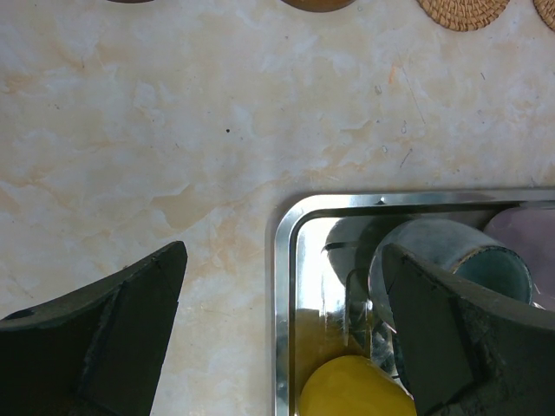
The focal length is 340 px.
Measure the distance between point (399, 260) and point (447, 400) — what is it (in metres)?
0.049

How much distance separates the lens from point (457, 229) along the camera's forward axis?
0.736 ft

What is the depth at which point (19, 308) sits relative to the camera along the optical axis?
21.8cm

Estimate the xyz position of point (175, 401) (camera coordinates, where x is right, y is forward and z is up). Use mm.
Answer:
(-81, 256, -147)

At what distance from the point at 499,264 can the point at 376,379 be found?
120 millimetres

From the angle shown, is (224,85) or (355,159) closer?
(224,85)

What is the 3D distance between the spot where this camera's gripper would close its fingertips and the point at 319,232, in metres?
0.122

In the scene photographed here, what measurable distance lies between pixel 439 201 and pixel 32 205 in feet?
1.000

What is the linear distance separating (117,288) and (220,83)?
17.8 centimetres

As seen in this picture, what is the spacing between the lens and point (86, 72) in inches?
8.34

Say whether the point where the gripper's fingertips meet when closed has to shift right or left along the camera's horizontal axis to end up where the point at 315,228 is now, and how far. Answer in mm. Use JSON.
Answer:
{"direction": "right", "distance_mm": 25}

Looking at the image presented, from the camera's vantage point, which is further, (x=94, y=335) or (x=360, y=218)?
(x=360, y=218)

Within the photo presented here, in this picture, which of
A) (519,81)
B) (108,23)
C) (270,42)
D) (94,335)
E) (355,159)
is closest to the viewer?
(94,335)

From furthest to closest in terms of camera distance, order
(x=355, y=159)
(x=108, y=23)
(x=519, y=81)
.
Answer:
(x=519, y=81)
(x=355, y=159)
(x=108, y=23)

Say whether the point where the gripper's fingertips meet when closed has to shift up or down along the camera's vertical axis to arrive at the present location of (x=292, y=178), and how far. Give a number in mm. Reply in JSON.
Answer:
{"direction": "up", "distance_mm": 42}

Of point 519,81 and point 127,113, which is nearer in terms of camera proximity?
point 127,113

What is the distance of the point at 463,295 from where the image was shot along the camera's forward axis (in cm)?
8.7

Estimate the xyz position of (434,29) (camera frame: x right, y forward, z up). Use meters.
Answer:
(0.126, 0.275, 0.147)

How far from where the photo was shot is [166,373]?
0.251m

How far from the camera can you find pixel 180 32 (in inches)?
8.82

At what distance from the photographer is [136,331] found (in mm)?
102

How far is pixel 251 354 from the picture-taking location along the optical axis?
10.54 inches

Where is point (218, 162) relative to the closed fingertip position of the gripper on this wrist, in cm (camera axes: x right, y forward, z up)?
(-4.6, 9.2, 5.2)

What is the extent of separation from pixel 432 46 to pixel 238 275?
0.242 m

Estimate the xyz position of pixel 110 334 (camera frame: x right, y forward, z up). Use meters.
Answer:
(-0.044, 0.087, -0.033)

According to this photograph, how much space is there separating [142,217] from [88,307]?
160 mm

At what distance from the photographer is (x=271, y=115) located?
0.248 m
